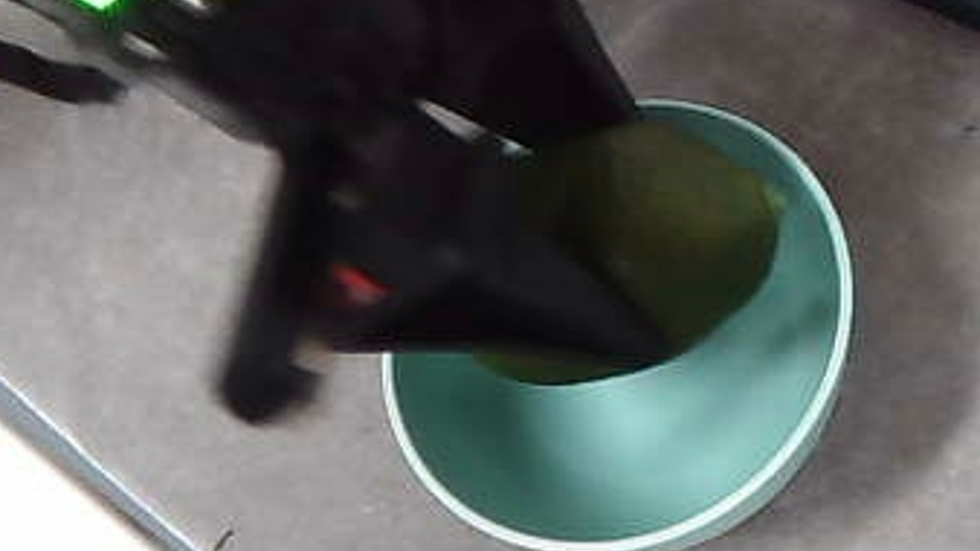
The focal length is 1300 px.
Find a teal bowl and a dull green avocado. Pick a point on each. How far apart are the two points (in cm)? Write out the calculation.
Teal bowl: pixel (659, 459), depth ≈ 35.4 cm
Dull green avocado: pixel (659, 213), depth ≈ 28.0 cm
Gap across the image ≈ 5.4 cm
Depth gap = 35.4 − 28.0 = 7.4 cm
Straight-line distance = √(gap across the image² + depth gap²) = √(5.4² + 7.4²) = 9.2 cm
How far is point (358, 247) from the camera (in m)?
0.23
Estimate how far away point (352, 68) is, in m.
0.22
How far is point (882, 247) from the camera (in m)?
0.36
